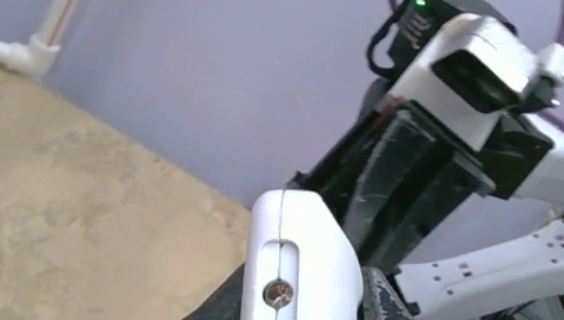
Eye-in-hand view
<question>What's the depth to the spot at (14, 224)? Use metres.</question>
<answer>I'd say 0.578 m.</answer>
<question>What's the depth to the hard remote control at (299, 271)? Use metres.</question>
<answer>I'd say 0.102 m.</answer>
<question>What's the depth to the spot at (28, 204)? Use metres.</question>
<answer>I'd say 0.606 m.</answer>
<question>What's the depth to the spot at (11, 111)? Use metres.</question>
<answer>I'd say 0.704 m.</answer>
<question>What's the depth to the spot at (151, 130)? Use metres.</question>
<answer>I'd say 0.841 m.</answer>
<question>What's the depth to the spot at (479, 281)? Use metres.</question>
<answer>I'd say 0.542 m.</answer>
